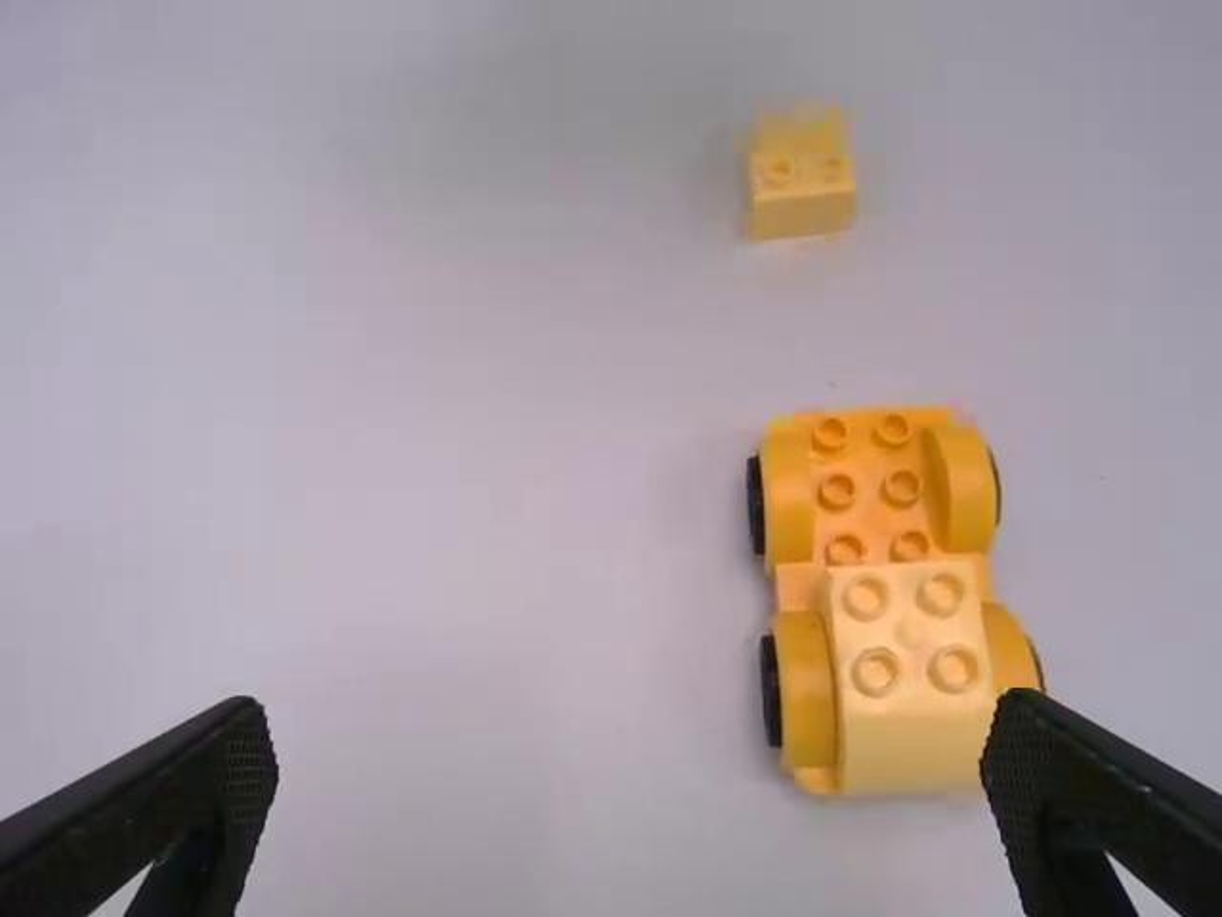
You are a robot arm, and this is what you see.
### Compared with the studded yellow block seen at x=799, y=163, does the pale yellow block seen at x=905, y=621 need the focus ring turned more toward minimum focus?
yes

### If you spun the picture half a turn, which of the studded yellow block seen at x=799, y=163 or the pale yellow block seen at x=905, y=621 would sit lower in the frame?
the studded yellow block

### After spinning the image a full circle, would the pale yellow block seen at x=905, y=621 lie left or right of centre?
right

